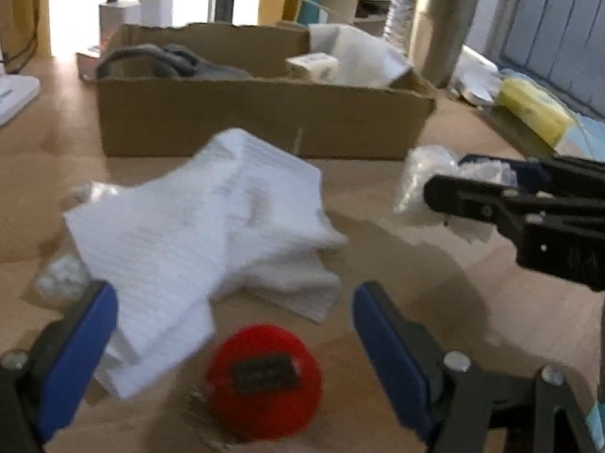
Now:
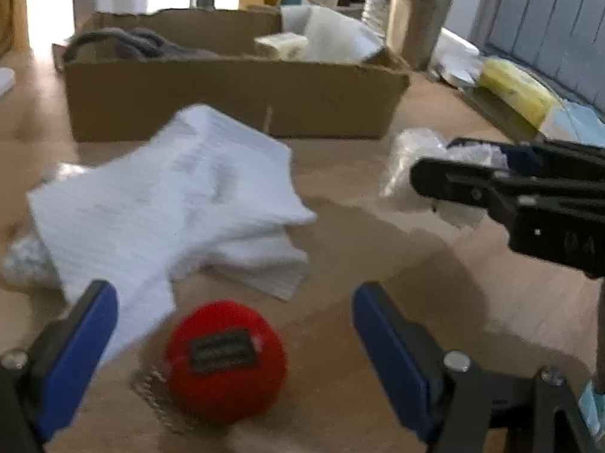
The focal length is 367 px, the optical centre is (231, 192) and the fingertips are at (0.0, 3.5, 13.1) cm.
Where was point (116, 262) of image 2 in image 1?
[158, 283]
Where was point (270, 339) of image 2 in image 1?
[308, 362]
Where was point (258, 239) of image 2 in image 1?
[292, 262]
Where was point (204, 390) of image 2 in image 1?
[247, 411]
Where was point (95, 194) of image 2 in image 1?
[137, 216]
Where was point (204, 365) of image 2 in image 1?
[248, 388]
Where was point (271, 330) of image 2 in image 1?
[308, 352]
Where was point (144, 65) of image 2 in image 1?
[180, 85]
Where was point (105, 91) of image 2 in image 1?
[139, 108]
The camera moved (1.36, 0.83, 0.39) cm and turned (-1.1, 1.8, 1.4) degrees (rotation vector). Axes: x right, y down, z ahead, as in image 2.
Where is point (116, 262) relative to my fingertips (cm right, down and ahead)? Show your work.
In image 1: (158, 283)
Lens distortion: too large to triangulate
Estimated depth ≈ 13.1 cm
Right of the camera ≈ -4.3 cm
Down from the camera ≈ 2.6 cm
From the fingertips = (right, down, depth) − fingertips = (-4.3, 2.6, 13.1) − (0.0, 3.5, 13.1) = (-4.3, -0.9, 0.0) cm
Between the fingers? maybe
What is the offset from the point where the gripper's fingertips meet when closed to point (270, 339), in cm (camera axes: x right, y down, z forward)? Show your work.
In image 1: (308, 362)
Lens distortion: too large to triangulate
Estimated depth ≈ 13.2 cm
Right of the camera ≈ 1.5 cm
Down from the camera ≈ 5.7 cm
From the fingertips = (right, down, depth) − fingertips = (1.5, 5.7, 13.2) − (0.0, 3.5, 13.1) = (1.5, 2.2, 0.1) cm
Between the fingers? no
